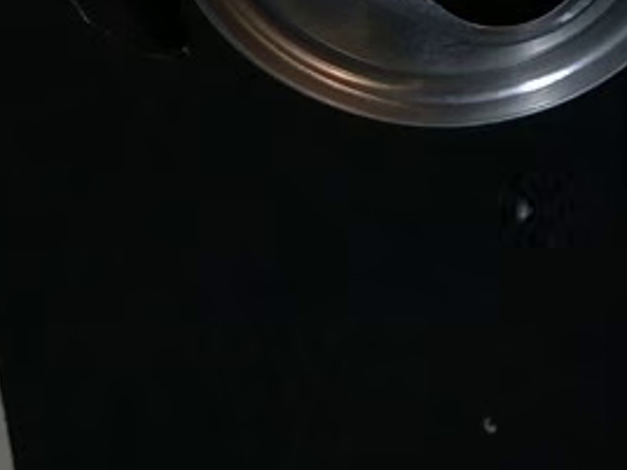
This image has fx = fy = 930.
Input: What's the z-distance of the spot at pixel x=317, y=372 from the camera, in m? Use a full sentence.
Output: From the lens, the spot at pixel x=317, y=372 is about 0.632m away.
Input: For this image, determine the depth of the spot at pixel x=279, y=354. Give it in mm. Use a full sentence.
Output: Measured from the camera, the spot at pixel x=279, y=354 is 637mm away.
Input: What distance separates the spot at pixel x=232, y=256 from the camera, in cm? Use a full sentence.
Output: Along the camera's viewing axis, the spot at pixel x=232, y=256 is 64.2cm out.
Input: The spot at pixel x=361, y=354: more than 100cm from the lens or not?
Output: nope
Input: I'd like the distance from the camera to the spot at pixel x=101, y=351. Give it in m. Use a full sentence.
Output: The spot at pixel x=101, y=351 lies at roughly 0.668m from the camera.
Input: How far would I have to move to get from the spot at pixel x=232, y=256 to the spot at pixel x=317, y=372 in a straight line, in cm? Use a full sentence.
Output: The actual distance between the spot at pixel x=232, y=256 and the spot at pixel x=317, y=372 is close to 9.8cm.
